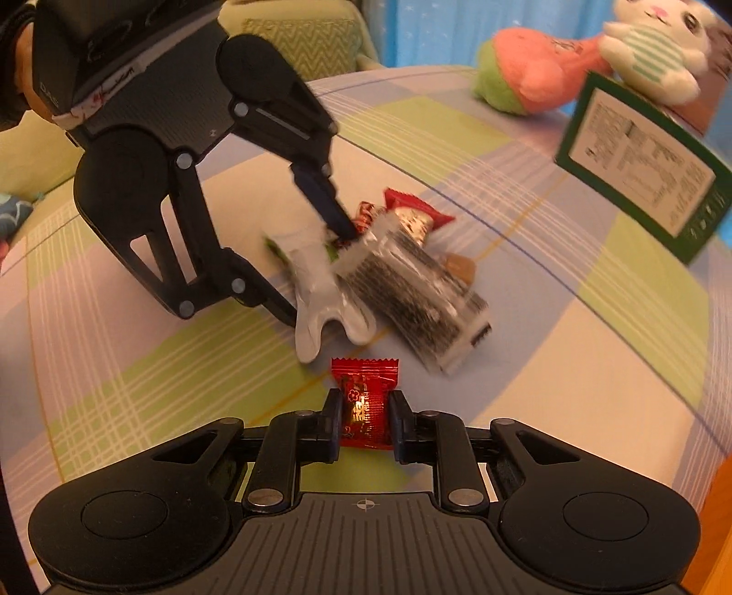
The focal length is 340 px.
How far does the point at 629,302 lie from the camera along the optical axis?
21.4 cm

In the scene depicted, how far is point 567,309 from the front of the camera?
207 millimetres

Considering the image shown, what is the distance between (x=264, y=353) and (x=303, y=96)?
14.3 centimetres

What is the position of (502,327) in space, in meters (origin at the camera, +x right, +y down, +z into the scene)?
(0.083, 0.007, 0.197)

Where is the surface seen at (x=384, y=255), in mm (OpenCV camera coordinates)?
(10, -32, 175)

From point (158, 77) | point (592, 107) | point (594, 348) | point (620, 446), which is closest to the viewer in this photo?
point (158, 77)

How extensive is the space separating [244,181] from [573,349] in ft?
0.937

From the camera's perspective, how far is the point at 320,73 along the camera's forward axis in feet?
3.070

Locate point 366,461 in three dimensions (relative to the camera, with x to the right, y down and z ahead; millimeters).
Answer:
(0, 67, 149)

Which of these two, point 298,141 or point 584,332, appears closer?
point 298,141

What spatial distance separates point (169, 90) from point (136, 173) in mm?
41

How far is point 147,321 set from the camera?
18.6 centimetres

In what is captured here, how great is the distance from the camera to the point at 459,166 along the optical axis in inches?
11.50

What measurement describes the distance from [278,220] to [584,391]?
9.34 inches

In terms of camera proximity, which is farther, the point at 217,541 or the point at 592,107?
the point at 592,107

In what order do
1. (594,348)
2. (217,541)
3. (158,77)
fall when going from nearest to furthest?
(217,541) < (158,77) < (594,348)

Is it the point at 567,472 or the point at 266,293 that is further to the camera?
the point at 266,293

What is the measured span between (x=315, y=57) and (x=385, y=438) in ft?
3.913

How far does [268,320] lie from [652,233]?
1.271 feet

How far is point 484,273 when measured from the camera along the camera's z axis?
22.0 cm

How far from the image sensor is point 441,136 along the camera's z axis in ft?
1.068

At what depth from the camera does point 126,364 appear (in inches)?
6.64

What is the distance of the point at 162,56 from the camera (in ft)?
0.304
